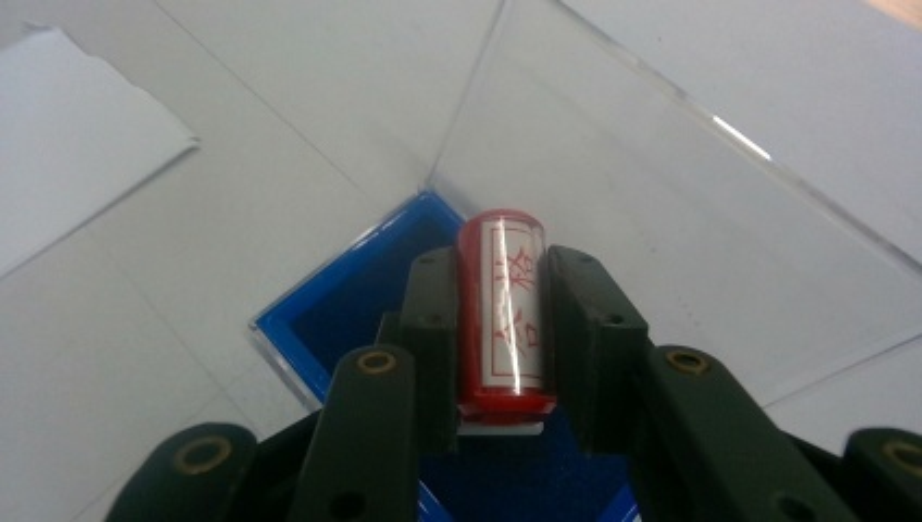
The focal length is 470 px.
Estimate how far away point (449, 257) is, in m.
0.11
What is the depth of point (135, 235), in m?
0.19
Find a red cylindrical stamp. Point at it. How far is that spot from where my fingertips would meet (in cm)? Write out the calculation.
Where the fingertips would meet: at (497, 288), depth: about 11.2 cm
Red cylindrical stamp: at (503, 349), depth: about 8.9 cm
Forward = object depth - fingertip depth = 8.9 - 11.2 = -2.3 cm
Right of the fingertips: about -0.1 cm
Down from the fingertips: about 1.0 cm
Total distance = sqrt(forward^2 + right^2 + down^2) = sqrt((-2.3)^2 + (-0.1)^2 + 1.0^2) = 2.5 cm
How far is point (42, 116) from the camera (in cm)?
20.9
